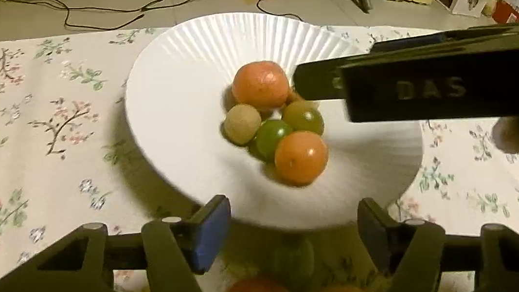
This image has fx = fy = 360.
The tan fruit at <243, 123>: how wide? 0.024 metres
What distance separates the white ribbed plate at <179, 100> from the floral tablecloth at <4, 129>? 0.143 metres
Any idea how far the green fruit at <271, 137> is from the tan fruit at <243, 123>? 0.022 metres
